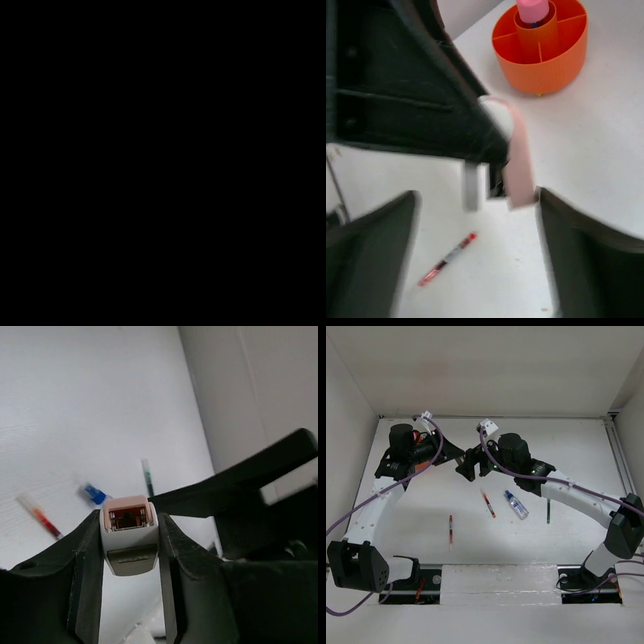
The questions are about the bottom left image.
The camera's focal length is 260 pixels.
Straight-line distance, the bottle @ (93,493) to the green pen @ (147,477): 16.4 cm.
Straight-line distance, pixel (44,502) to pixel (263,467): 31.5 cm.
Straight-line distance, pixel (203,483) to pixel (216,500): 2.1 cm.
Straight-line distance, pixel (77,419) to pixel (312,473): 65.6 cm.
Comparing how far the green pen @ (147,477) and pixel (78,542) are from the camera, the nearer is pixel (78,542).
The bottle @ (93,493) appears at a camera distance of 42.9 cm.
